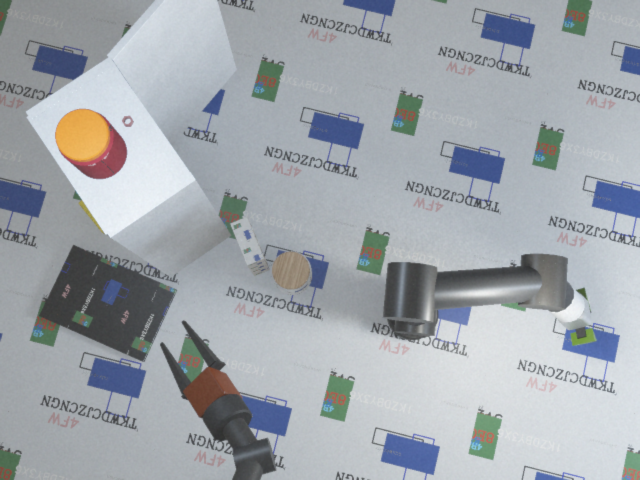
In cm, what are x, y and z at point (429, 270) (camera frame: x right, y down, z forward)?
(17.8, 5.0, 141.7)

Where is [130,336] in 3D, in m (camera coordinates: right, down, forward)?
(-0.408, 0.208, 1.875)

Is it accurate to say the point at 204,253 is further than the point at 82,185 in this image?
Yes

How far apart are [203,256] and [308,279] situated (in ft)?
0.84

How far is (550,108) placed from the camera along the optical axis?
196.7cm

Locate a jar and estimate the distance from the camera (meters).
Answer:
(91, 143), 1.273 meters

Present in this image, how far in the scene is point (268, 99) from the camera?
1.97 m

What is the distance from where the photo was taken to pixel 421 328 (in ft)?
5.75

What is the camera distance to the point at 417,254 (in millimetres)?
1916

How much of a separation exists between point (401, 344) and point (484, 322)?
0.614ft

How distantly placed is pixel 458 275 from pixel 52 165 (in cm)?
99.2

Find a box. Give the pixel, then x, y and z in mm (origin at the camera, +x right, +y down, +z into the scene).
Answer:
[249,246], at (-140, 13, 1734)

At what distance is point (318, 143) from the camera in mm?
1956

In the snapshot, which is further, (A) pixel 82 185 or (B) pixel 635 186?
(B) pixel 635 186

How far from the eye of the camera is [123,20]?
200.4 centimetres

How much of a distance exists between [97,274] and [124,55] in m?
0.61

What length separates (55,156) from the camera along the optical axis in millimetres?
1391

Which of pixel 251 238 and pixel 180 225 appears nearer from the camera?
pixel 180 225

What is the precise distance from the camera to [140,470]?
1.85 m
